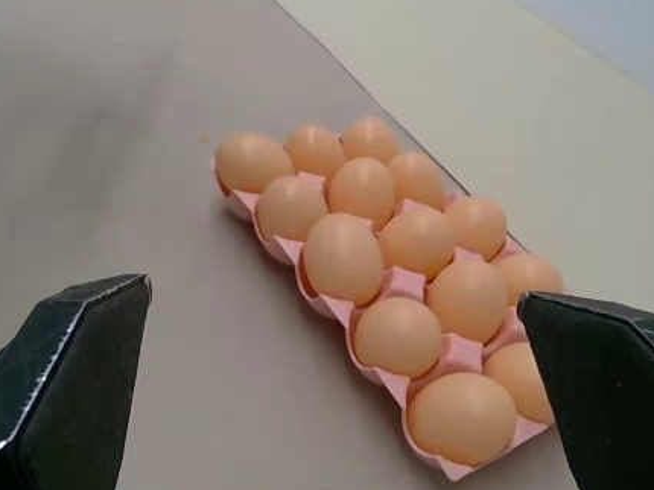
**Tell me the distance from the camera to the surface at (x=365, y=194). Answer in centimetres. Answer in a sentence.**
I'd estimate 35.0cm.

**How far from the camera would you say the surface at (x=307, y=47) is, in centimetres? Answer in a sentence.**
The depth is 58.7cm.

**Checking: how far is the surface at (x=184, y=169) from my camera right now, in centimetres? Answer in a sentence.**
It's roughly 39.3cm from the lens.

